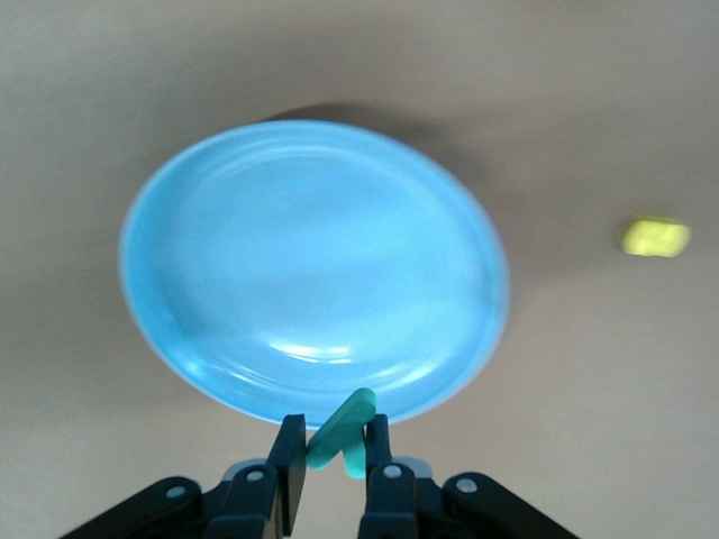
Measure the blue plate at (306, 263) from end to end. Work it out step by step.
True size ≈ 20.7 cm
Opposite edges: (121, 273), (507, 273)
Size in pixels = 507 − 121 = 386 px
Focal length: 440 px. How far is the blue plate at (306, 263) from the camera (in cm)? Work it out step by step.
Depth = focal length × true size ÷ size in pixels = 440 × 20.7 ÷ 386 = 23.6 cm
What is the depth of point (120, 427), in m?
0.337
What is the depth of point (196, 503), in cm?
10.8
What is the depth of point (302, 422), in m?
0.155
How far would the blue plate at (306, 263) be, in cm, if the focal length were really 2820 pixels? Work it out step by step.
Depth = focal length × true size ÷ size in pixels = 2820 × 20.7 ÷ 386 = 151.2 cm
